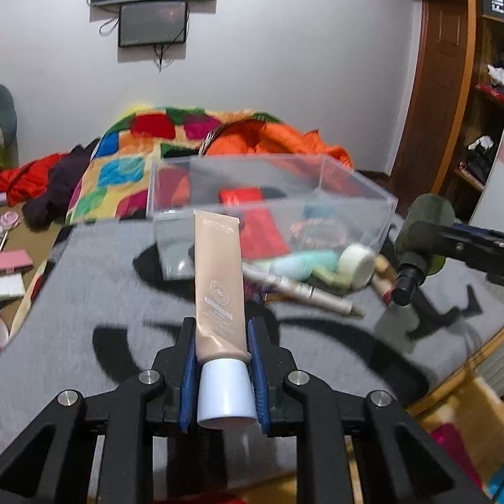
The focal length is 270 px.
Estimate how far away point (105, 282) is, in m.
0.247
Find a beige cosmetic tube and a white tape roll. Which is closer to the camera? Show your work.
Beige cosmetic tube: pixel (226, 397), depth: about 8.3 cm
White tape roll: pixel (356, 264), depth: about 23.0 cm
Depths: 8.3 < 23.0
Closer to the camera: beige cosmetic tube
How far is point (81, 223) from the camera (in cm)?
32.8
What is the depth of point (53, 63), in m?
1.089
